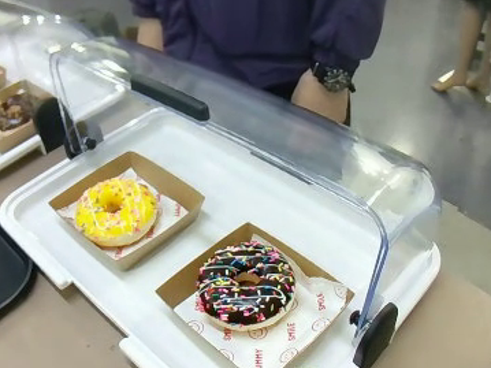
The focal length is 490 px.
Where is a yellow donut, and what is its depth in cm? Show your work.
Pixel: (118, 209)
Endpoints: (89, 238), (143, 185)
Size in pixels = √((143 - 89)² + (238 - 185)²) = 76 px
Real size ≈ 8.9 cm
Depth = focal length · real size / size in pixels = 490 · 8.9 / 76 = 57.4 cm
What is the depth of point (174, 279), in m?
0.484
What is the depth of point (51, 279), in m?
0.507
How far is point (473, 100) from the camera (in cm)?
226.6
